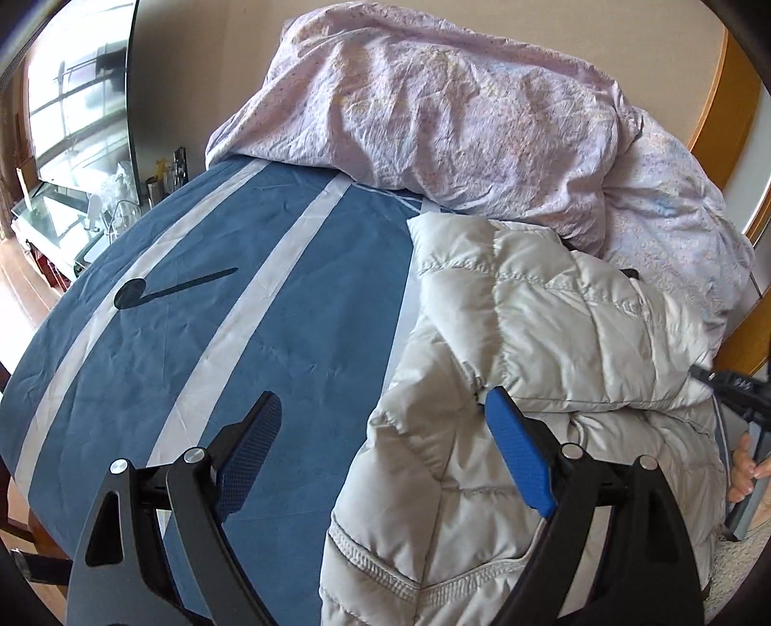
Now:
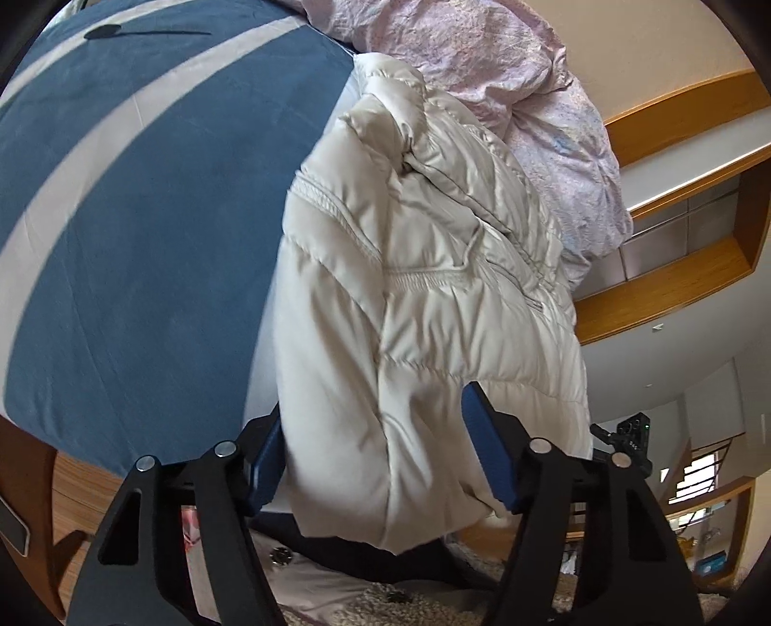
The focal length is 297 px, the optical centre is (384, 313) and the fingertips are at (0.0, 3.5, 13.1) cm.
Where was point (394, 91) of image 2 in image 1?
[450, 301]
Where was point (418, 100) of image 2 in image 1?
[483, 293]
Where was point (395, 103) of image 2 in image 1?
[451, 327]
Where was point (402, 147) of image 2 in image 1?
[471, 389]
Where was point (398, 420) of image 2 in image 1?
out of view
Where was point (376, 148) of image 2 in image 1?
[429, 427]
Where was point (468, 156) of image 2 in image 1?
[558, 350]
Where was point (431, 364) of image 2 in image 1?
out of view
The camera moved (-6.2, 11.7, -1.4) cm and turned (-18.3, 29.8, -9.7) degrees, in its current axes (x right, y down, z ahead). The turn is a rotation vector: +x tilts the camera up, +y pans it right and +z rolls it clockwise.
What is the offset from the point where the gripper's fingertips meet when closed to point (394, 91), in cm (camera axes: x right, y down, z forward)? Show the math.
In image 1: (450, 301)
Lens distortion: too large to triangulate
Estimated depth ≈ 20.4 cm
Right of the camera ≈ 0.9 cm
Down from the camera ≈ -19.1 cm
Offset = (right, down, depth) − fingertips = (0.9, -19.1, 20.4) − (0.0, 3.5, 13.1) = (0.9, -22.6, 7.3) cm
Would the fingertips close on that exact spot? no
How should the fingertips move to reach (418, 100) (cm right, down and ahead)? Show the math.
In image 1: (483, 293)
Lens distortion: too large to triangulate
Estimated depth ≈ 22.3 cm
Right of the camera ≈ 3.2 cm
Down from the camera ≈ -19.7 cm
Offset = (right, down, depth) − fingertips = (3.2, -19.7, 22.3) − (0.0, 3.5, 13.1) = (3.2, -23.2, 9.2) cm
Would the fingertips close on that exact spot? no
